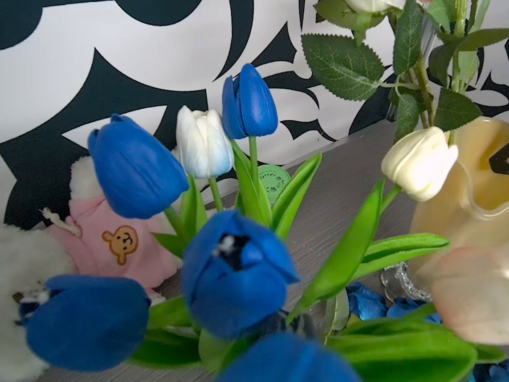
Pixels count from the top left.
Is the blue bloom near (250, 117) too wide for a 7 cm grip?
no
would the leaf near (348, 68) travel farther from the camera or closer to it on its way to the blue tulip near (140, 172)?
closer
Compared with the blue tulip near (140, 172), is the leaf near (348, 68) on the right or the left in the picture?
right
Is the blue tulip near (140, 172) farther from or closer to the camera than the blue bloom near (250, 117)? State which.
closer
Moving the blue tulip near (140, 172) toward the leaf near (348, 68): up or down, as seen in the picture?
up
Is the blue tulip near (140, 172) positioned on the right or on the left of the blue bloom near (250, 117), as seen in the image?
left
